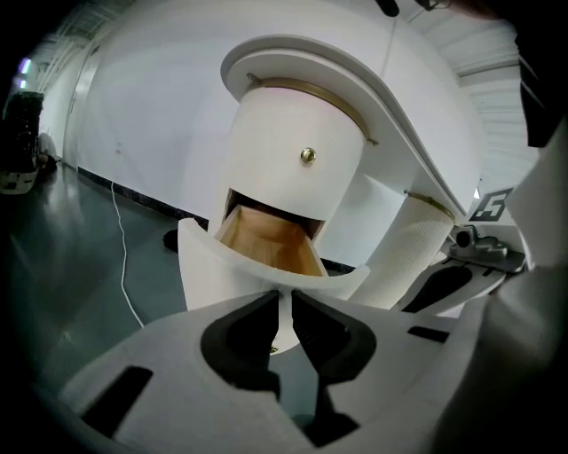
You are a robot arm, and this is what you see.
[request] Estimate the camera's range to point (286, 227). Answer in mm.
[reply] 430
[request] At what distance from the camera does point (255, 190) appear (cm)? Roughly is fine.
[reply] 25
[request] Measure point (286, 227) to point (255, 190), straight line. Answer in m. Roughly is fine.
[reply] 0.20
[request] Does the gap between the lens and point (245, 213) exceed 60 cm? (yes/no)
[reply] No
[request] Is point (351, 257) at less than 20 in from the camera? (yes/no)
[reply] No
